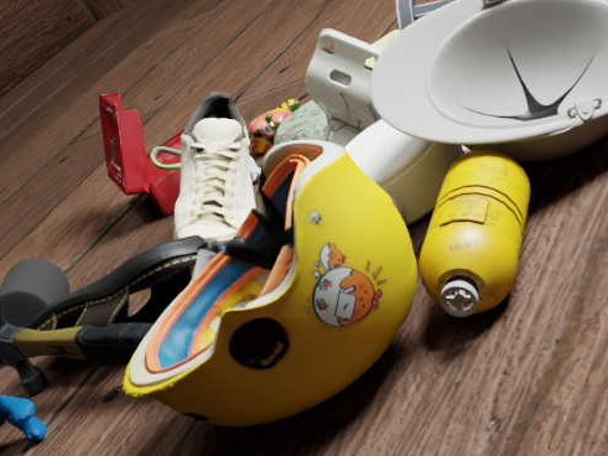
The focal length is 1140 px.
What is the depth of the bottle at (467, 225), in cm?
84.9
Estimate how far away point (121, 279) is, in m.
1.095
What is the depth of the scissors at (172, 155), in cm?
139.0
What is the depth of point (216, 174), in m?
1.159
